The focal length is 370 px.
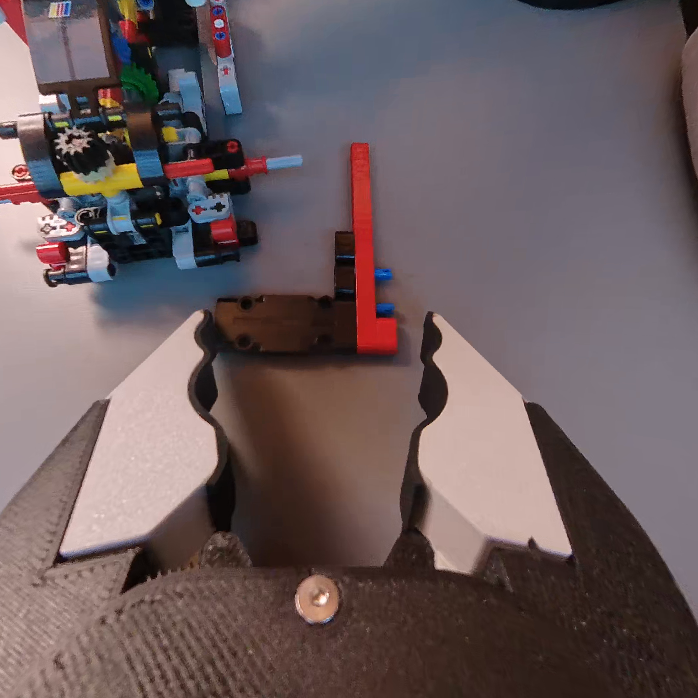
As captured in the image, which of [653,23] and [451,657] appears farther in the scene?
[653,23]

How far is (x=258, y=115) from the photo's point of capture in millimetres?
181

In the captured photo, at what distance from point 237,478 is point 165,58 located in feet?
0.704

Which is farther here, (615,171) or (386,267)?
(615,171)

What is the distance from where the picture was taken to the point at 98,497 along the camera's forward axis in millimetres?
63

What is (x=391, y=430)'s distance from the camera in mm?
146

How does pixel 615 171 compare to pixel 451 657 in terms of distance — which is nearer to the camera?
pixel 451 657

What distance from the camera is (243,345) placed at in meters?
0.144

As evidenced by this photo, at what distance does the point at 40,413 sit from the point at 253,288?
0.315ft

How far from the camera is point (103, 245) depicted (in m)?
0.126

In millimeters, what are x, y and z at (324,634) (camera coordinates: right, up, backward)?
(-3, -36, -47)

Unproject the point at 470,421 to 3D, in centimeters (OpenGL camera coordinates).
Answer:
(2.7, -1.7, -8.7)

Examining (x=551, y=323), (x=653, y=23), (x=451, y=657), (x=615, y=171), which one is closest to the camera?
(x=451, y=657)

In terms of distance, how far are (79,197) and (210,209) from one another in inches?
1.98

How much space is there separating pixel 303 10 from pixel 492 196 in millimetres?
152

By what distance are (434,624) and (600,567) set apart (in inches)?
1.21

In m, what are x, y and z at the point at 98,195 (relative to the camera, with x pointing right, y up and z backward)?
(-0.099, 0.060, -0.136)

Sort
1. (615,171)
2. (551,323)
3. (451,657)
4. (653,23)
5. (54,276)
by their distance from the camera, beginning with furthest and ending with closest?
(653,23) > (615,171) > (551,323) > (54,276) > (451,657)

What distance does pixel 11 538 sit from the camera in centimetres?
5.6

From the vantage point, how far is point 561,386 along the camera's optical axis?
6.20 inches

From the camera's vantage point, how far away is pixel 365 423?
0.478ft

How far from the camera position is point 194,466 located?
7.1 cm

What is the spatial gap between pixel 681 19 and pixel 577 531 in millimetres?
307
